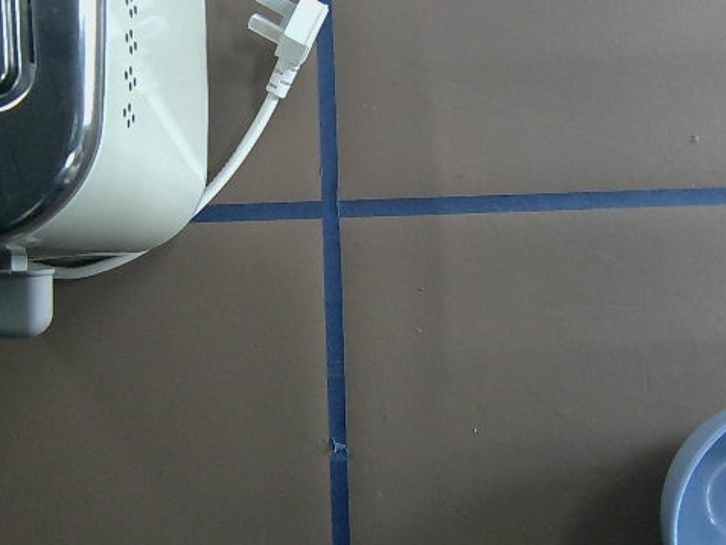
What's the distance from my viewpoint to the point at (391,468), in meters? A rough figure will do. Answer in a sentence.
From the viewpoint of this photo, the point at (391,468) is 0.40 m away.

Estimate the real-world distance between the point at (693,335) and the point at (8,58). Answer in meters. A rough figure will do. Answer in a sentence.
The straight-line distance between the point at (693,335) and the point at (8,58) is 0.36 m.

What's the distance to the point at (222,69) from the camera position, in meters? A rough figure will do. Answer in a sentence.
From where the picture was taken, the point at (222,69) is about 0.40 m away.

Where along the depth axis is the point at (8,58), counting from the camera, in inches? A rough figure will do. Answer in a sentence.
The distance between the lens and the point at (8,58) is 9 in.

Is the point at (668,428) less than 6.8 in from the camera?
No.

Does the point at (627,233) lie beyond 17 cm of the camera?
Yes.

